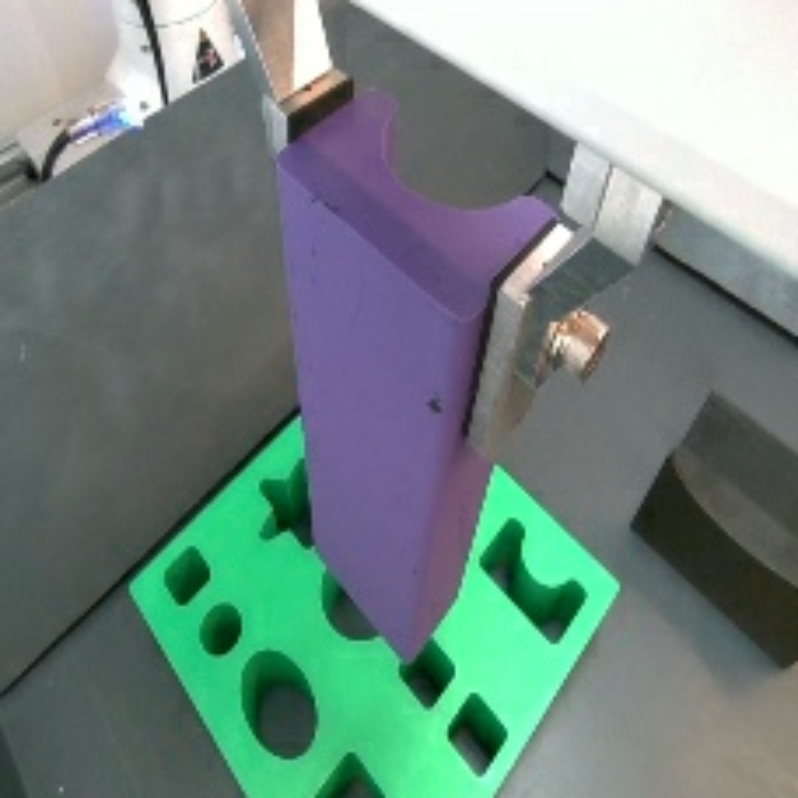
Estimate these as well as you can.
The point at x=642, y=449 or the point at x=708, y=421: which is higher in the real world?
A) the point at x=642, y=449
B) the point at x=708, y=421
B) the point at x=708, y=421
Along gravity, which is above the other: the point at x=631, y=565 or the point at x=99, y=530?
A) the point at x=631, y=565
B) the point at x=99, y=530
B) the point at x=99, y=530
